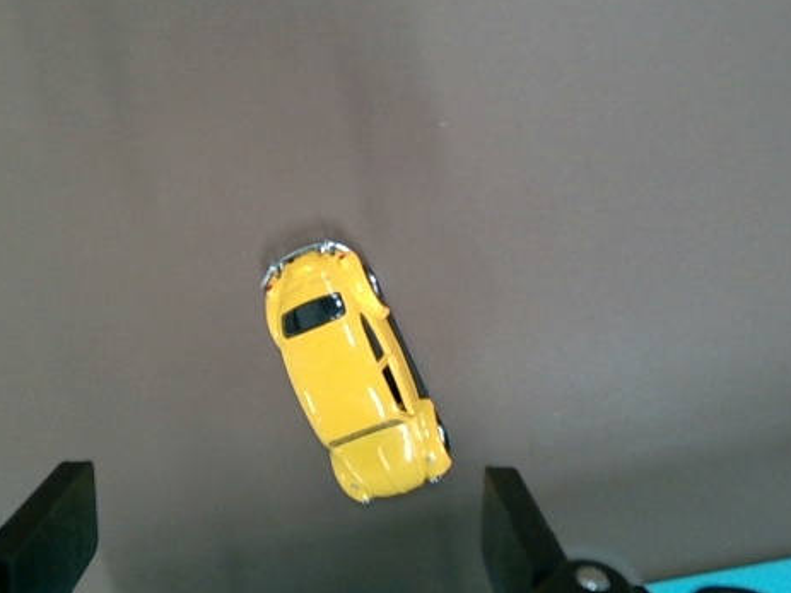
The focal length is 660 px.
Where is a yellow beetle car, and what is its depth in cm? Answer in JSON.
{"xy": [359, 387], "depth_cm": 25.2}
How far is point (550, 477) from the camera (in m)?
0.275
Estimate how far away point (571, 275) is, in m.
0.261
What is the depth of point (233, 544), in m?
0.304
